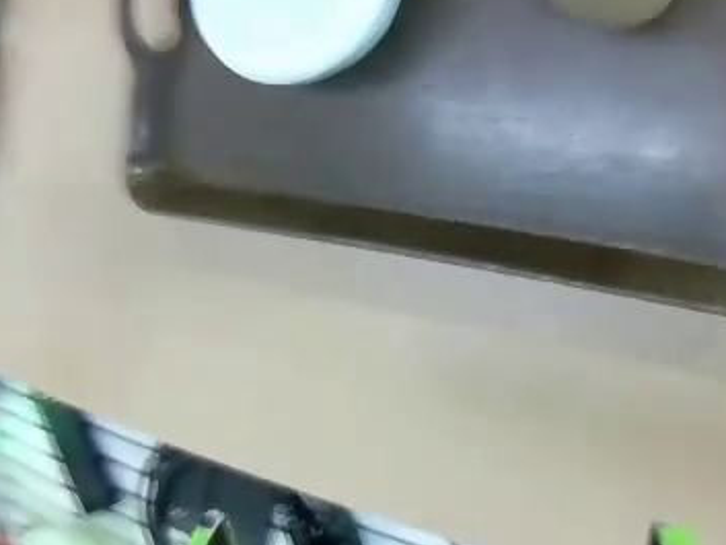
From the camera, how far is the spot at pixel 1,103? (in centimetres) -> Roughly 52.5cm.
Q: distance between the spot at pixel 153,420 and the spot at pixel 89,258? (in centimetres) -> I get 12.0cm.
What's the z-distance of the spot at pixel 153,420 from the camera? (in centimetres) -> Looks like 49.0cm.
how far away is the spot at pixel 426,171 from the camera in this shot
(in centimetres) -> 38.1cm, roughly.
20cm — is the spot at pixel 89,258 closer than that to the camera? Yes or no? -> no
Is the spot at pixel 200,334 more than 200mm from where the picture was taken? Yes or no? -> yes
